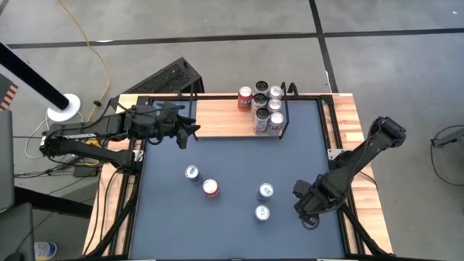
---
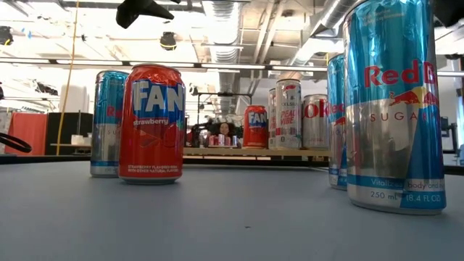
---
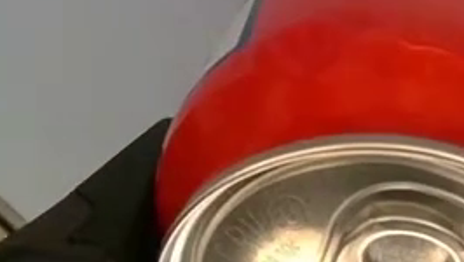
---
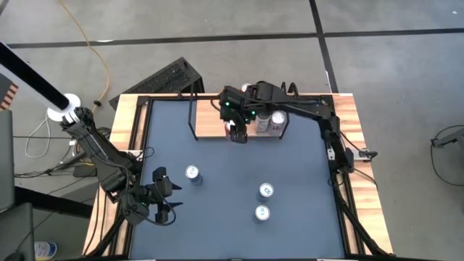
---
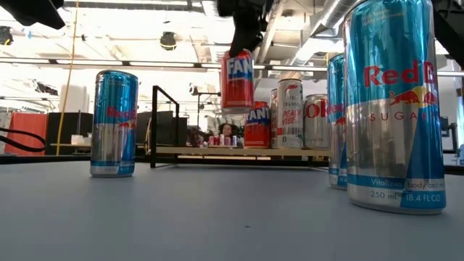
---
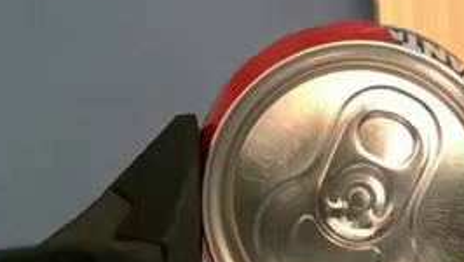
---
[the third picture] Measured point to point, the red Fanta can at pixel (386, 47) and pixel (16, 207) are 0.264 meters apart.
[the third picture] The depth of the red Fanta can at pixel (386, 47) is 0.071 meters.
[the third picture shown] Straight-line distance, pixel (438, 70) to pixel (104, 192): 0.047 meters.
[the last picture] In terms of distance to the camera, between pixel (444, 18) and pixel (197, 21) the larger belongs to pixel (197, 21).
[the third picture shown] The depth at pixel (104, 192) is 0.081 meters.
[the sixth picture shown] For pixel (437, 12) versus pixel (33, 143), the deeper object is pixel (33, 143).
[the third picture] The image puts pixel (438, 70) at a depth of 0.068 meters.
